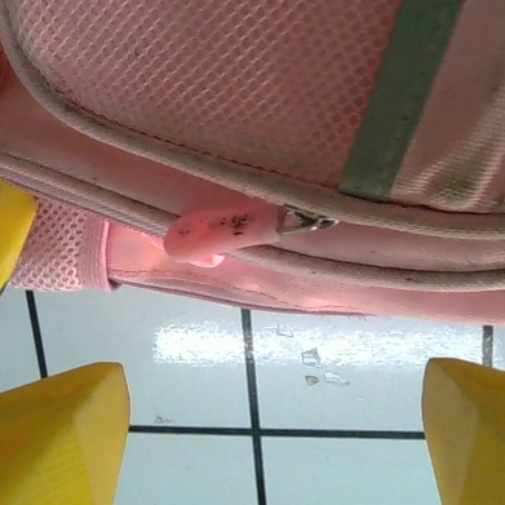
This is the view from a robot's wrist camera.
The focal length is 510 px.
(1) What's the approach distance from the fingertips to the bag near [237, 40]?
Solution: Projected onto the approach axis, the distance from the fingertips to the bag near [237, 40] comes to 2.9 centimeters.
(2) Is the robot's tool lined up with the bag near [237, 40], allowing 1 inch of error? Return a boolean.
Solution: false
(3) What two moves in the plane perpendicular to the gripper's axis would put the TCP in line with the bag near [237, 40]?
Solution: In the tool frame, pointing the fingers straight at the bag near [237, 40] calls for a shift of 0.7 centimeters left and 5.7 centimeters up.
